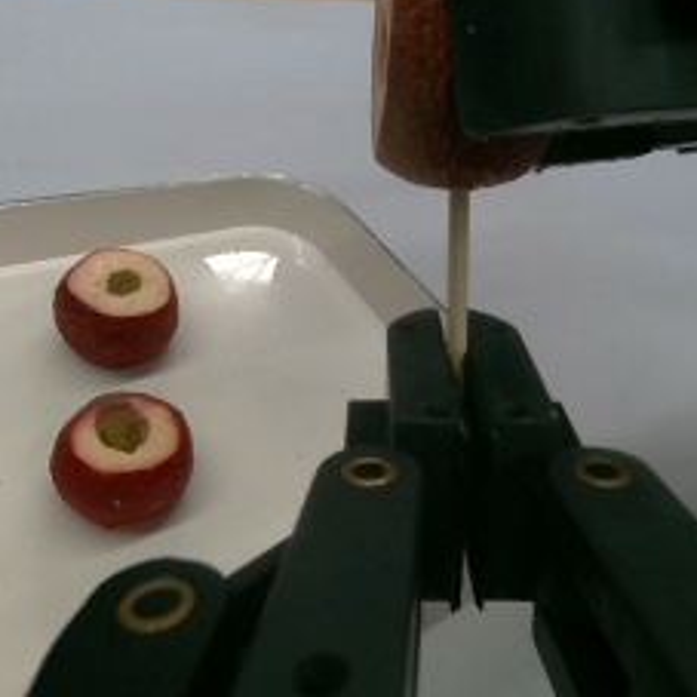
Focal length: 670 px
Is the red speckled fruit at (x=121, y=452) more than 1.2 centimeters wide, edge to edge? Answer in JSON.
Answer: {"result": true}
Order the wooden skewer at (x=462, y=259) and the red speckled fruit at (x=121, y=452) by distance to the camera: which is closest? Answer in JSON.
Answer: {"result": "wooden skewer"}
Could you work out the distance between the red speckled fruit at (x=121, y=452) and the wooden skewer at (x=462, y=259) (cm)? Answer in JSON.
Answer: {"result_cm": 8.9}
